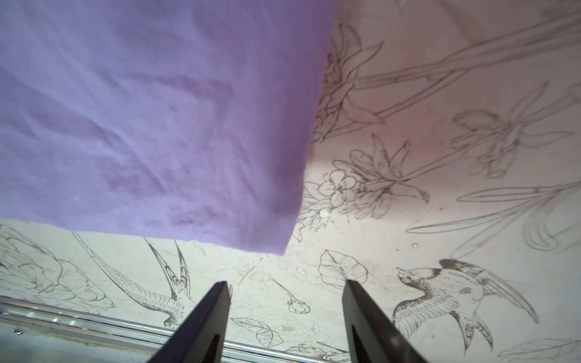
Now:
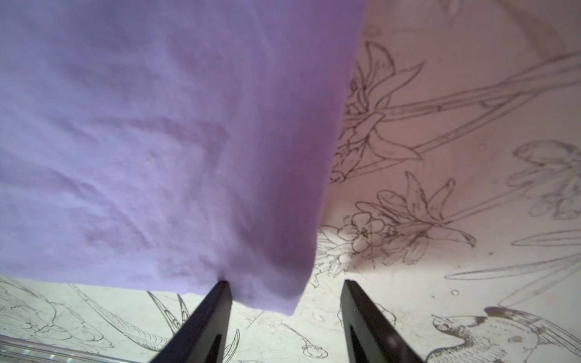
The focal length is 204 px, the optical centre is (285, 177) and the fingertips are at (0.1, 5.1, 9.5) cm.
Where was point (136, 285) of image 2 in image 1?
[149, 230]
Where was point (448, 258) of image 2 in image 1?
[407, 213]
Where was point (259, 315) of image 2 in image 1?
[250, 270]
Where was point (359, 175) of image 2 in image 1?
[335, 136]
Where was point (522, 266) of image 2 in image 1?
[466, 220]
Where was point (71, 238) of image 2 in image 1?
[95, 184]
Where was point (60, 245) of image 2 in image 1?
[84, 192]
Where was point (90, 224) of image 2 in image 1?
[113, 172]
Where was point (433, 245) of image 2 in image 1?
[396, 200]
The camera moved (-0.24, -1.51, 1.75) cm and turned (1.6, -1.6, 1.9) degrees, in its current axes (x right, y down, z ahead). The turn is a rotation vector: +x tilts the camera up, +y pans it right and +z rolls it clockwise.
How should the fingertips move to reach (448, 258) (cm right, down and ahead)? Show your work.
In image 1: (407, 213)
Lens distortion: small
Corrected for the turn = (407, 213) rotated by (-1.6, 1.6, -1.9) degrees = (417, 215)
Disparity in y = 215 - 258 = -43 px
Pixels from centre = 215 - 177 = 38 px
Depth = (focal length * move down - pixels from centre * move ahead) / disparity = (204 * (-1.51) - 38 * 1.75) / (-43) = (-308.04 - 66.5) / (-43) = -374.54 / (-43) = 8.7 cm
Right of the camera: about 6.9 cm
Down from the camera: about 3.2 cm
From the fingertips = (right, down, depth) - fingertips = (6.9, 3.2, 8.7) - (0.1, 5.1, 9.5) = (6.8, -1.9, -0.8) cm
Between the fingers? no
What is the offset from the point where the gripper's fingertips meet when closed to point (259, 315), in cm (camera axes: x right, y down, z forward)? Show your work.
In image 1: (250, 270)
Lens distortion: small
Corrected for the turn = (250, 270) rotated by (-1.6, 1.6, -1.9) degrees = (259, 278)
Disparity in y = 278 - 315 = -37 px
Pixels from centre = 278 - 177 = 101 px
Depth = (focal length * move down - pixels from centre * move ahead) / disparity = (204 * (-1.51) - 101 * 1.75) / (-37) = (-308.04 - 176.75) / (-37) = -484.79 / (-37) = 13.1 cm
Right of the camera: about -1.7 cm
Down from the camera: about 8.2 cm
From the fingertips = (right, down, depth) - fingertips = (-1.7, 8.2, 13.1) - (0.1, 5.1, 9.5) = (-1.8, 3.1, 3.6) cm
Between the fingers? no
